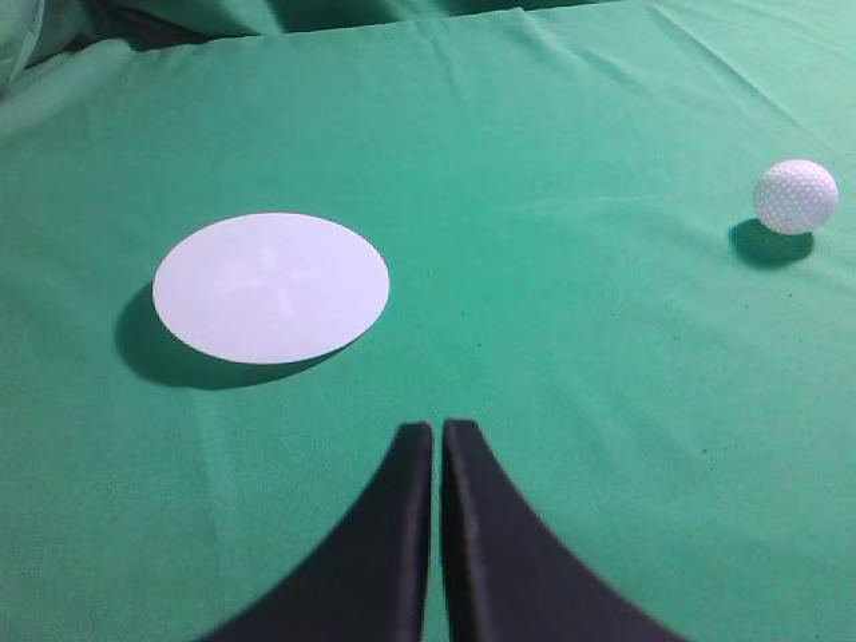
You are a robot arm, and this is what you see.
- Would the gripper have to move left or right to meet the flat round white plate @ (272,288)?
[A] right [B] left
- B
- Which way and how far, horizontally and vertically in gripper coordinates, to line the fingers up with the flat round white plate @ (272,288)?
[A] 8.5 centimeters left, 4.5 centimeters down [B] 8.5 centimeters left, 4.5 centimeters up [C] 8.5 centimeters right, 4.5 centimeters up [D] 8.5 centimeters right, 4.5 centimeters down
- A
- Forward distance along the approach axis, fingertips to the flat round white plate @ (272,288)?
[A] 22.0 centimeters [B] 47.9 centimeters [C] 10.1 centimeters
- A
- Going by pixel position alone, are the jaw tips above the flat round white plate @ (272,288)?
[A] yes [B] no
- B
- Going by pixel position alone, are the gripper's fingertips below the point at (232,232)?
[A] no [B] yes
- B
